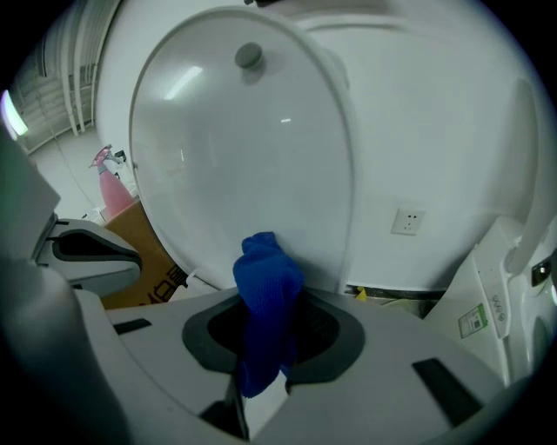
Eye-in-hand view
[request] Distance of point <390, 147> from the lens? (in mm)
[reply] Around 210 mm.
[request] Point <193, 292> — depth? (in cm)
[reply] Looks like 25.2 cm.
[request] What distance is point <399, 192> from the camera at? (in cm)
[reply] The depth is 25.4 cm.
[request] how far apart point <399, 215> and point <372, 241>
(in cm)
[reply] Approximately 11.4 cm.
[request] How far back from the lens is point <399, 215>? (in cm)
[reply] 28.4 cm, roughly.
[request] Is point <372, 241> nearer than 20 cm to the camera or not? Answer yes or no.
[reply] No
